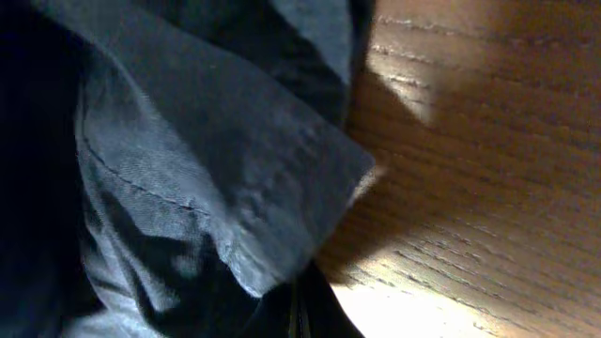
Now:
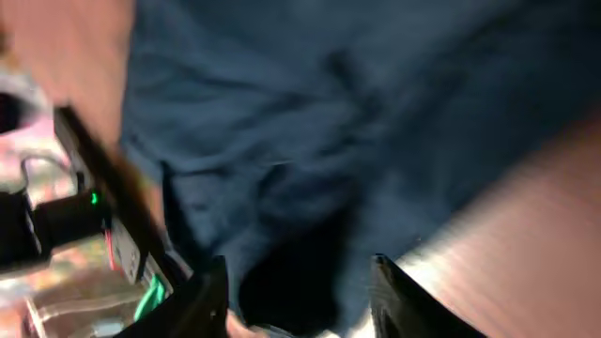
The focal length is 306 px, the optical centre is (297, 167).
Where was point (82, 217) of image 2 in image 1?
out of view
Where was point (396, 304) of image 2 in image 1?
on the gripper
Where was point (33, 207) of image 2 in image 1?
out of view
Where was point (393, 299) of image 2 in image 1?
on the gripper
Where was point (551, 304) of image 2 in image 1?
out of view
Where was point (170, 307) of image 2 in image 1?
on the gripper
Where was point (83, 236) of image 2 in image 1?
out of view
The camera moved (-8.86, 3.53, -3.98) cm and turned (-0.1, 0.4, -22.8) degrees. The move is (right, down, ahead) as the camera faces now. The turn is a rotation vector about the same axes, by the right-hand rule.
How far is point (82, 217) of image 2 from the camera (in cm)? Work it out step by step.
Match in image 1: out of view, so can't triangulate
Depth by eye ≈ 36.0 cm
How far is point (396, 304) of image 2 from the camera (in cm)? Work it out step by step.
Match in image 1: it moves with the camera, so can't triangulate
Depth by eye ≈ 7.1 cm
